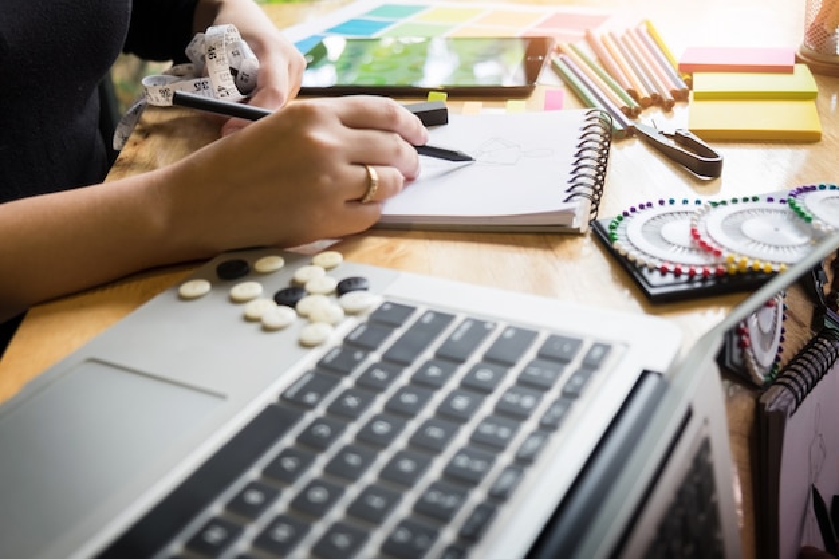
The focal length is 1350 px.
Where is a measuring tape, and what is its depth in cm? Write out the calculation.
Location: (199, 75)
Endpoints: (114, 132), (249, 47)
Size in the image = sqrt((249 - 114)^2 + (132 - 47)^2) = 160 px
Physical size: about 9.3 cm
Depth = focal length * physical size / size in the image = 1350 * 9.3 / 160 = 78.5 cm
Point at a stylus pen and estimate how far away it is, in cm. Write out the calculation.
Location: (263, 111)
Endpoints: (172, 95), (472, 160)
Size in the image = sqrt((472 - 172)^2 + (160 - 95)^2) = 307 px
Physical size: about 16.7 cm
Depth = focal length * physical size / size in the image = 1350 * 16.7 / 307 = 73.4 cm
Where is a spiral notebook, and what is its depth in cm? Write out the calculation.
Location: (509, 173)
Endpoints: (386, 203), (609, 152)
Size in the image = sqrt((609 - 386)^2 + (203 - 152)^2) = 229 px
Physical size: about 11.6 cm
Depth = focal length * physical size / size in the image = 1350 * 11.6 / 229 = 68.4 cm
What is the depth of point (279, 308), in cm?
59.4
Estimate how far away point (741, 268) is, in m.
0.606
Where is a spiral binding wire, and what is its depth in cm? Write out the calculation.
Location: (591, 160)
Endpoints: (590, 219), (598, 109)
Size in the image = sqrt((598 - 590)^2 + (219 - 109)^2) = 110 px
Physical size: about 5.7 cm
Depth = focal length * physical size / size in the image = 1350 * 5.7 / 110 = 70.0 cm
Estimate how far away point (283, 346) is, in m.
0.575
